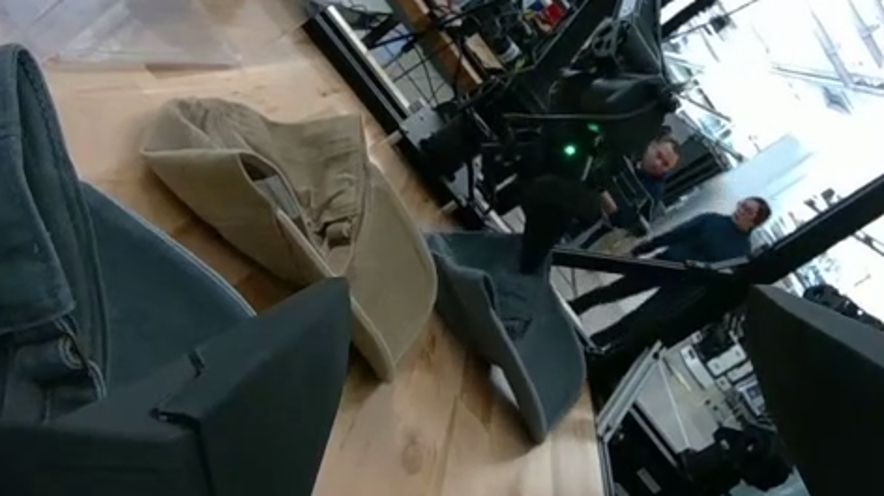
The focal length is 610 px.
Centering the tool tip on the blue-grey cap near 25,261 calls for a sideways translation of 17.6 cm to the left.
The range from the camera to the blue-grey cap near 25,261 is 20.2 cm.
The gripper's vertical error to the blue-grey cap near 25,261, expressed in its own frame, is 2.9 cm down.
